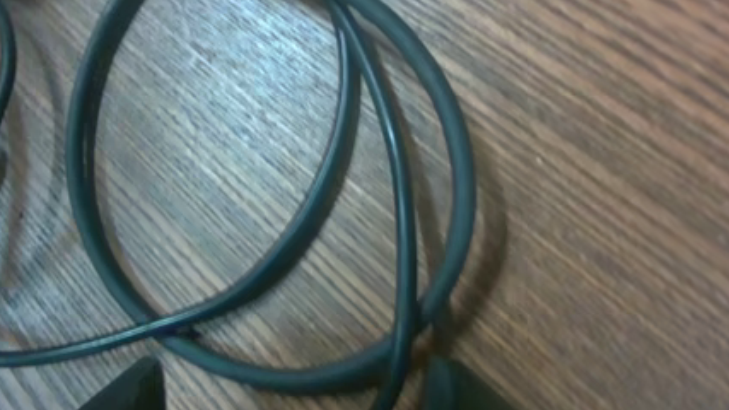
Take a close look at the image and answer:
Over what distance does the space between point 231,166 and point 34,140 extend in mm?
56

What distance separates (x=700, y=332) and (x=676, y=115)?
0.119ft

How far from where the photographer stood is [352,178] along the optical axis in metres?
0.111

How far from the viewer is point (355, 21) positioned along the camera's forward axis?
0.376 feet

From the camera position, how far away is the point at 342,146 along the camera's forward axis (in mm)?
112

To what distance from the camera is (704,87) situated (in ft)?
0.331

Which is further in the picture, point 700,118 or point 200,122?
point 200,122

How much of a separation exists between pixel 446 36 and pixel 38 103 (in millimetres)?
101

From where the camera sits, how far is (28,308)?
123 millimetres

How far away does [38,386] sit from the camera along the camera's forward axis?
11.9cm

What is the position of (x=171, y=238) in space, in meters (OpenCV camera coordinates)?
(-0.042, 0.007, 0.118)

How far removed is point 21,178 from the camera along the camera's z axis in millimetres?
129

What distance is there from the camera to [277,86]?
4.65 inches

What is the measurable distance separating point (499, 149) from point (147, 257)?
0.252 feet

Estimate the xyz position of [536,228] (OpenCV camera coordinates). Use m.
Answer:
(0.030, 0.004, 0.103)

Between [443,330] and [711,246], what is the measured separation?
0.046 meters

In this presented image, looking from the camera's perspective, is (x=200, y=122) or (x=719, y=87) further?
(x=200, y=122)

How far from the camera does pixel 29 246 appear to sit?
125 millimetres

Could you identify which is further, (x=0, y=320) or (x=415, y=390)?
(x=0, y=320)

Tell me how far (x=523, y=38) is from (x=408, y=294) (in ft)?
0.175

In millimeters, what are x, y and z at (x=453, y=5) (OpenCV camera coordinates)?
(18, -40, 113)
